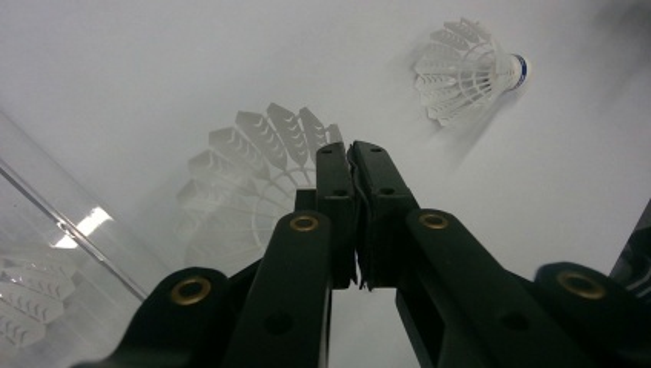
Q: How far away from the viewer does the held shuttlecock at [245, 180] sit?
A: 7.9 inches
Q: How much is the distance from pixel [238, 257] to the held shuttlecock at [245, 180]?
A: 1.8 inches
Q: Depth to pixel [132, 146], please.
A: 7.7 inches
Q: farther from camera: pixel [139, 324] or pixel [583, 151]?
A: Pixel [583, 151]
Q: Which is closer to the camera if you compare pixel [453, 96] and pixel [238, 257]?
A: Pixel [238, 257]
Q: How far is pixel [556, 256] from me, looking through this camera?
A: 9.0 inches
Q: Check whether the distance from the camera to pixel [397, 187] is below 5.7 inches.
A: Yes
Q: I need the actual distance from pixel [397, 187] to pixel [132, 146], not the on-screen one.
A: 6.8 inches
